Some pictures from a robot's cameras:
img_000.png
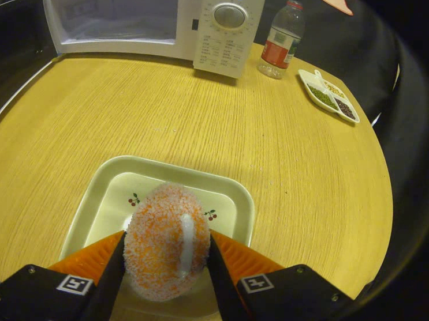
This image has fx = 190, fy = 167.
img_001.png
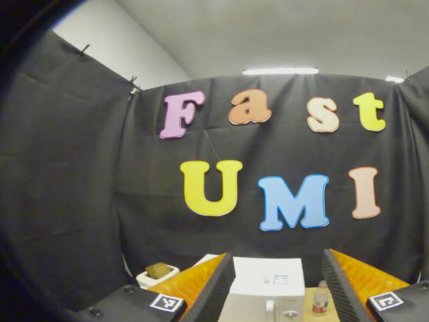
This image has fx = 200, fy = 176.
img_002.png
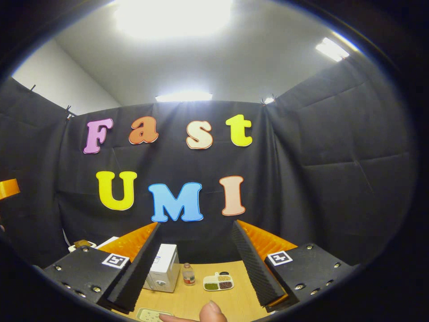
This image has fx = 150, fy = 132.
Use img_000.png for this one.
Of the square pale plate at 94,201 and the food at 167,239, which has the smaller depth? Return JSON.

{"estimate": "food"}

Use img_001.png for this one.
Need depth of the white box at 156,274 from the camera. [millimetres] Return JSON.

{"estimate_mm": 694}

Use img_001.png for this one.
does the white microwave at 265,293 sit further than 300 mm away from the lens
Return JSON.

{"estimate": true}

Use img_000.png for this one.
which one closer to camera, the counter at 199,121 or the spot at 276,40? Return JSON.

{"estimate": "counter at 199,121"}

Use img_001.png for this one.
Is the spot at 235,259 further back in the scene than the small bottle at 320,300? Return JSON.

{"estimate": true}

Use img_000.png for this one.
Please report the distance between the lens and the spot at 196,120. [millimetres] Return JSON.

{"estimate_mm": 228}

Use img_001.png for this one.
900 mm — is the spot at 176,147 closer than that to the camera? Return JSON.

{"estimate": false}

